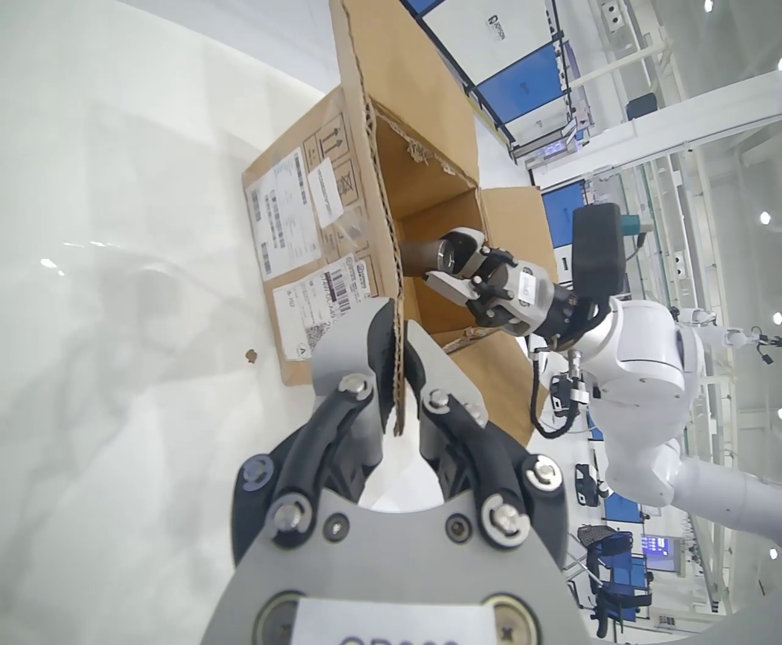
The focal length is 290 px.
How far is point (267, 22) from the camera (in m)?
1.134
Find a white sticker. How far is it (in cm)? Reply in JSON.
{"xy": [321, 180], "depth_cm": 21.0}
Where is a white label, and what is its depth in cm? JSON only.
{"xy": [283, 218], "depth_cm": 25.1}
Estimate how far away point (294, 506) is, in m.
0.063
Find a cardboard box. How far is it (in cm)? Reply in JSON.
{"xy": [319, 209], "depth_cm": 21.6}
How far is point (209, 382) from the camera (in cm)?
25.4
